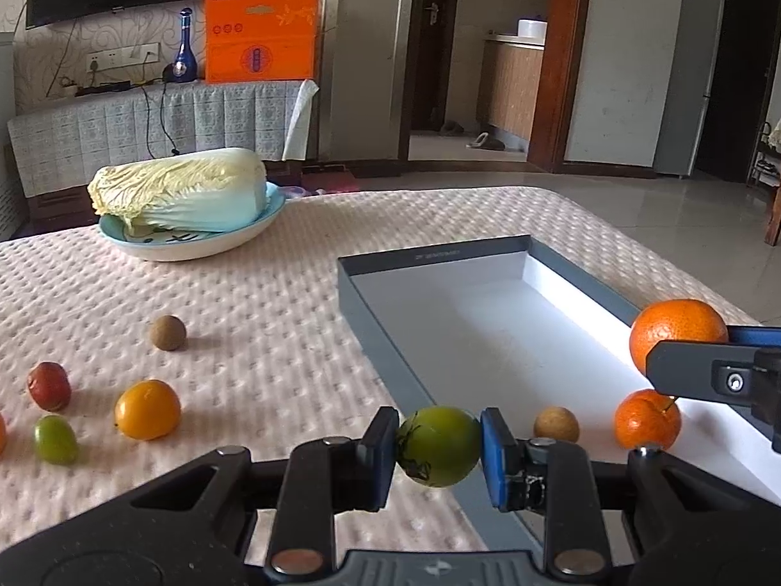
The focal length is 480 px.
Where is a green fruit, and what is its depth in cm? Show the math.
Position in the image: (439, 442)
Edges: (438, 406), (438, 487)
Span in the image = 487 - 406 = 81 px
True span ≈ 2.3 cm
Depth = focal length × true span / span in the image = 480 × 2.3 / 81 = 13.6 cm
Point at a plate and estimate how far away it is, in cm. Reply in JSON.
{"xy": [161, 245], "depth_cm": 36.0}
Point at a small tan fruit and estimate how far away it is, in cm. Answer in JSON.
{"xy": [556, 421], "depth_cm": 23.7}
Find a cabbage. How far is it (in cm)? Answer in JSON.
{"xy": [215, 190], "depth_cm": 40.4}
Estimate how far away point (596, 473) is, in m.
0.094
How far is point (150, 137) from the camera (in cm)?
140.4
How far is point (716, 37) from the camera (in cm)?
263.4
